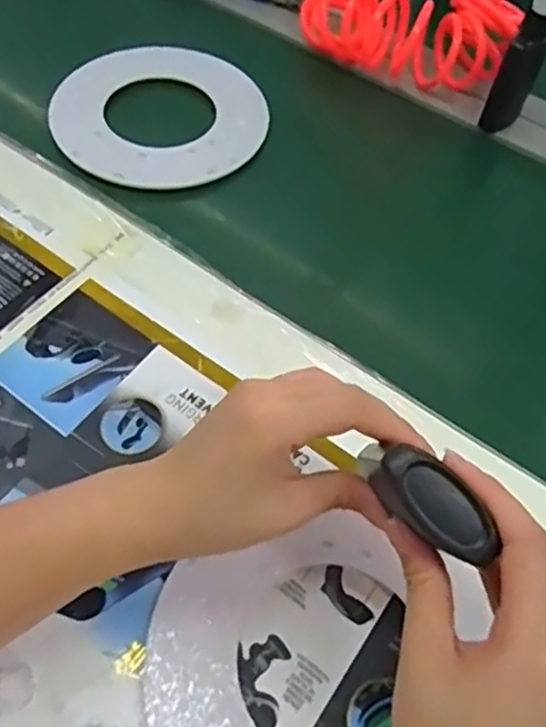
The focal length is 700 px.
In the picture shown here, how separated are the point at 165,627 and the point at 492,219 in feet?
1.607

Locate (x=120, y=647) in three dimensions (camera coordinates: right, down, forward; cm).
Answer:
(-8.2, 15.2, 38.1)

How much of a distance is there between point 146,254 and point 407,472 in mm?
322

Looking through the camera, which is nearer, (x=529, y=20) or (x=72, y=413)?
(x=72, y=413)

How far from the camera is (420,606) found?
29.1 centimetres

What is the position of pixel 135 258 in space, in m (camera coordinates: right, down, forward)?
(-0.107, -0.081, 0.531)

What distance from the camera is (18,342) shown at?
1.575 feet

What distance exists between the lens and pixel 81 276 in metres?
0.513

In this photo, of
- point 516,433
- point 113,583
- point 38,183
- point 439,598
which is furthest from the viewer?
point 516,433

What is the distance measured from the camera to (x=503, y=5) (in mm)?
685

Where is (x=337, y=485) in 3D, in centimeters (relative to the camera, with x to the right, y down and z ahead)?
(2.9, 5.5, 32.5)

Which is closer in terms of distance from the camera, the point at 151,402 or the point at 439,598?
the point at 439,598

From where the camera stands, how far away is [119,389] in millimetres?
465

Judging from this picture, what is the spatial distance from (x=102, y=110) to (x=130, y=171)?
0.082 meters

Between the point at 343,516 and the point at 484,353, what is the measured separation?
1.241 feet

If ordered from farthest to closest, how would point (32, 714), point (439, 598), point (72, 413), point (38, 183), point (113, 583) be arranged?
point (38, 183) > point (72, 413) > point (113, 583) > point (32, 714) > point (439, 598)

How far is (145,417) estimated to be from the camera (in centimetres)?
45.8

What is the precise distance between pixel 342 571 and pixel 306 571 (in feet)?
0.068

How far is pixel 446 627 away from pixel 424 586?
17 millimetres

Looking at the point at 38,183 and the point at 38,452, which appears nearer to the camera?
the point at 38,452

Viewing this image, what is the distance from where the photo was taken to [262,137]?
2.018 ft

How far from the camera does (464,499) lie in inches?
10.86

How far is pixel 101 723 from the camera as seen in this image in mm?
362
